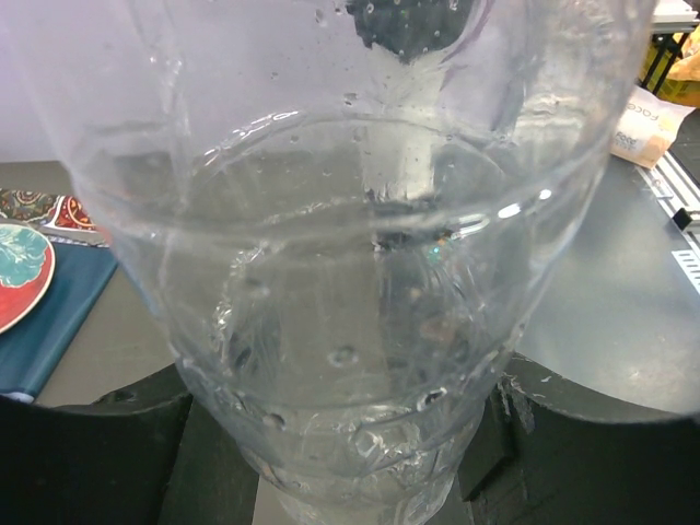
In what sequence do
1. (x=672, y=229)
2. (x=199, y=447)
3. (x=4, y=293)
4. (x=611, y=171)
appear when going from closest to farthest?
(x=199, y=447)
(x=4, y=293)
(x=672, y=229)
(x=611, y=171)

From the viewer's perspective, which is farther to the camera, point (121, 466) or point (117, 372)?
point (117, 372)

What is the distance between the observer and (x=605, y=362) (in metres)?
0.543

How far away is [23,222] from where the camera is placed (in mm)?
672

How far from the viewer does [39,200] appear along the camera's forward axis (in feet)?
2.295

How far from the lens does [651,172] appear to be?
764 mm

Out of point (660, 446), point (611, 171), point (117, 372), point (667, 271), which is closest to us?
point (660, 446)

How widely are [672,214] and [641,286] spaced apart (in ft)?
0.588

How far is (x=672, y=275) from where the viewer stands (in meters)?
0.628

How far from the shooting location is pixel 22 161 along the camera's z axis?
2.633 ft

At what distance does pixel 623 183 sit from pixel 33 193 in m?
1.020

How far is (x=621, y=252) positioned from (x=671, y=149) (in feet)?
1.013

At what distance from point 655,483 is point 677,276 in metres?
0.734

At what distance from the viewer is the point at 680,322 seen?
22.86 inches

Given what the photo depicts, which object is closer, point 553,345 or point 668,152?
point 553,345

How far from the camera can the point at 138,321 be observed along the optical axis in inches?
22.65

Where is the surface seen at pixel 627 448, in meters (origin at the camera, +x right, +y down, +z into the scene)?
(0.031, 0.021, 0.048)

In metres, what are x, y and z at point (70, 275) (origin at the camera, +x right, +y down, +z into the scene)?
(-0.411, 0.017, 0.610)

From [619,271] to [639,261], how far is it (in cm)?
4.1

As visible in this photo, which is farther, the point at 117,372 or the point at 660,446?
the point at 117,372

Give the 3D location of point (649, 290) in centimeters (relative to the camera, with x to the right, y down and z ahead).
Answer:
(42.4, 3.9, 61.1)

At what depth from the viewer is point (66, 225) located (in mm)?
671

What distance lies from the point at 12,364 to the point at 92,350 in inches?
3.54
